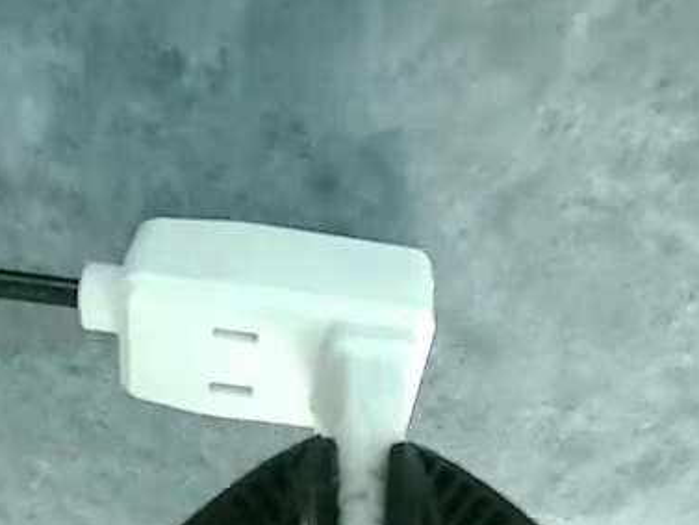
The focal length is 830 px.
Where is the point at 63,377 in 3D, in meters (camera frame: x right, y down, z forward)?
(-0.059, 0.024, 0.179)

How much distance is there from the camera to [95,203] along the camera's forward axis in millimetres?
155

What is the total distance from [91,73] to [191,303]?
0.04 metres

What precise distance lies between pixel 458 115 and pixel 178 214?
0.175ft

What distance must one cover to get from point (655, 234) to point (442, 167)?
42 millimetres

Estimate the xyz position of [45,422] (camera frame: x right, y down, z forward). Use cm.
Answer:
(-6.5, 3.5, 18.6)

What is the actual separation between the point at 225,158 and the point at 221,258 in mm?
21

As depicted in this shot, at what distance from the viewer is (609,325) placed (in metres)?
0.16

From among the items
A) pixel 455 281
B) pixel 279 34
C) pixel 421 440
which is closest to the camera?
pixel 279 34

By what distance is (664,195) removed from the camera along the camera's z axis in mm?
145

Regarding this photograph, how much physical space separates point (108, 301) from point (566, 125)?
8.0 cm

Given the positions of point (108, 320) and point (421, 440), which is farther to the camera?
point (421, 440)

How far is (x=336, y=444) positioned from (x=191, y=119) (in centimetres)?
5.9

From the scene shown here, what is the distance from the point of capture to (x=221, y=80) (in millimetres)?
140

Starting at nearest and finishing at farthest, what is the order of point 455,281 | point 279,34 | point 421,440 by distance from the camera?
point 279,34, point 455,281, point 421,440

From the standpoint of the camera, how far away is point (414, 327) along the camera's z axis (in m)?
0.13

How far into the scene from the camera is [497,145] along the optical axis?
0.14 meters

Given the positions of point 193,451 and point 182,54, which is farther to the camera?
point 193,451

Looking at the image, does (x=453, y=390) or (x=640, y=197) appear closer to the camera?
(x=640, y=197)

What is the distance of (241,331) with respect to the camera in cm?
13.6

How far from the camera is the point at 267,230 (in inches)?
5.65

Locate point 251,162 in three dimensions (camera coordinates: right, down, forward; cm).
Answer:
(-1.7, -1.7, 14.8)

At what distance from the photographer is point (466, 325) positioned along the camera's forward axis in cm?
16.4
